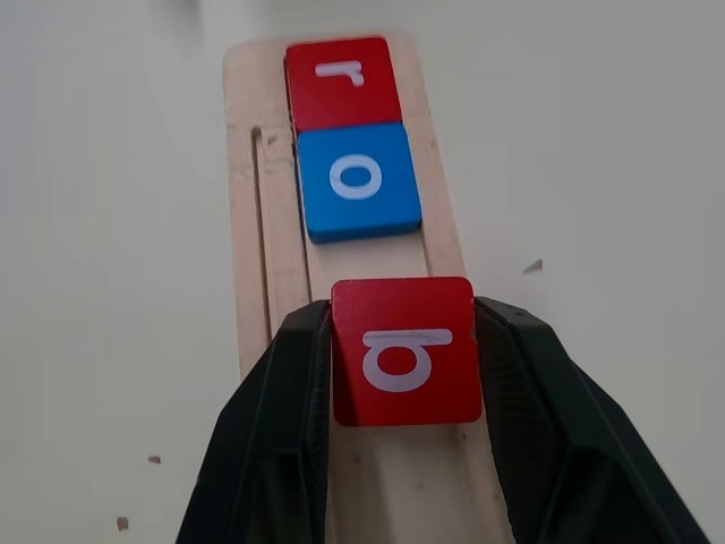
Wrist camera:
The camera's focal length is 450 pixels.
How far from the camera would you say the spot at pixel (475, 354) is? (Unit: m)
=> About 0.091 m.
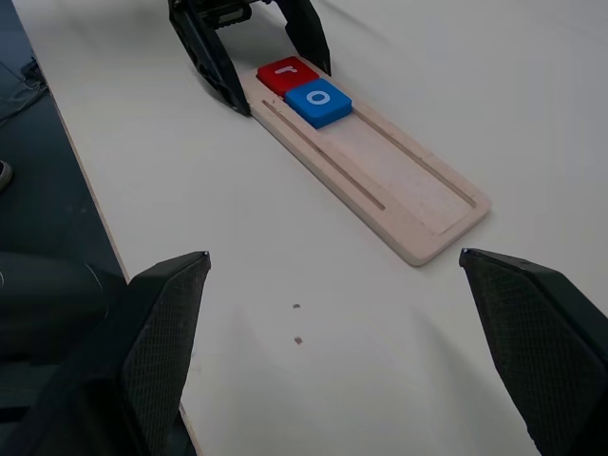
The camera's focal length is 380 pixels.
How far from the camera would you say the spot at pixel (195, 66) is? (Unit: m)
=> About 0.243 m.
